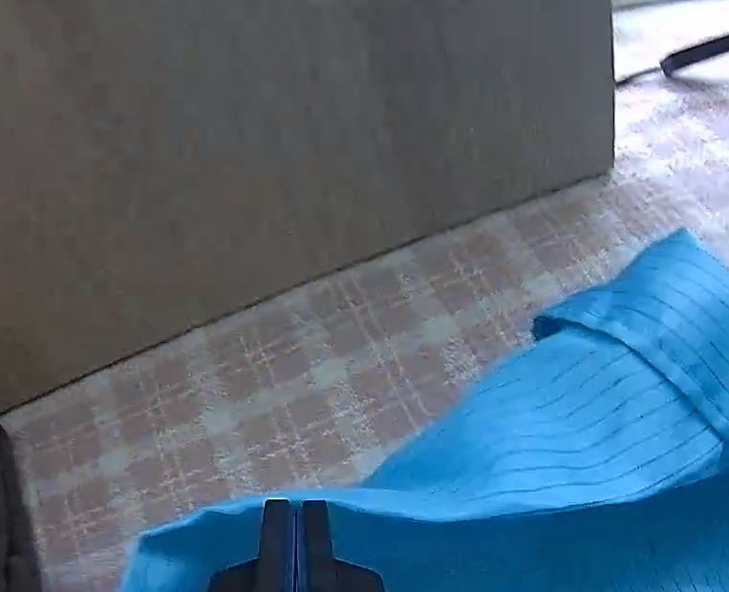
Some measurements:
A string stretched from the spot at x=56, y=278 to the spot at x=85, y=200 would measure 0.045 metres.
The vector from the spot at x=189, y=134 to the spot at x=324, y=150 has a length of 0.055 metres.
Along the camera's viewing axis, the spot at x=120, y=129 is 0.207 metres out.
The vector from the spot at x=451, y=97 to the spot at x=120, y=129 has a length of 0.133 metres.
